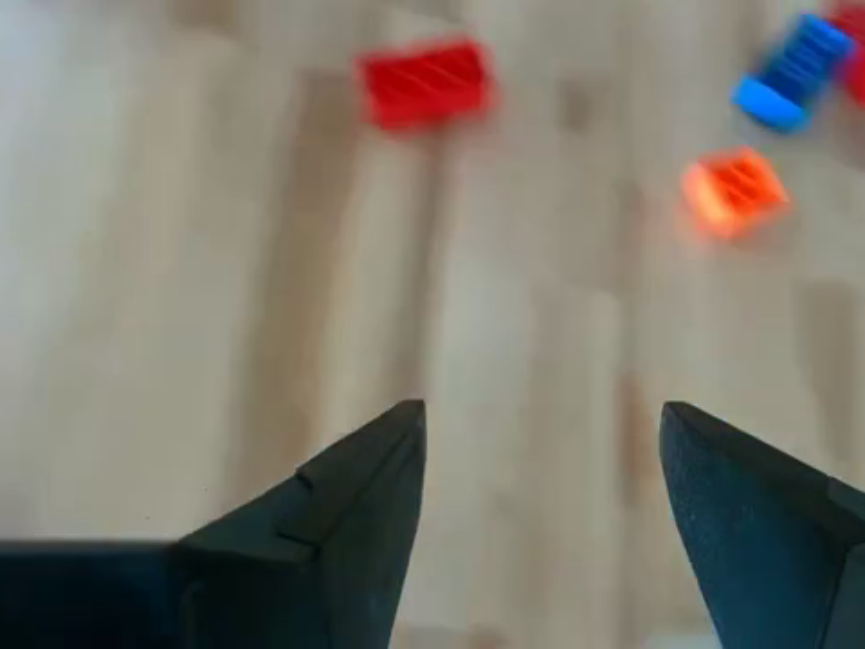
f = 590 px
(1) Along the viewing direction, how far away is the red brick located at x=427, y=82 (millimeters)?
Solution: Approximately 297 mm.
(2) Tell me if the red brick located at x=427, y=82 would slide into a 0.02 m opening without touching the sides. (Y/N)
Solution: N
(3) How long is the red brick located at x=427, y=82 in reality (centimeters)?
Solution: Estimated 6.2 cm.
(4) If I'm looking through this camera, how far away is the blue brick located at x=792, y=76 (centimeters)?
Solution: It's roughly 31.4 cm from the lens.
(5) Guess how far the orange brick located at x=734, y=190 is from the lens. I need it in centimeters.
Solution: Estimated at 28.9 cm.
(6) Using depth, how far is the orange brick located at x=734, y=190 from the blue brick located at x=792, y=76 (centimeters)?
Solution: About 8.4 cm, straight-line.
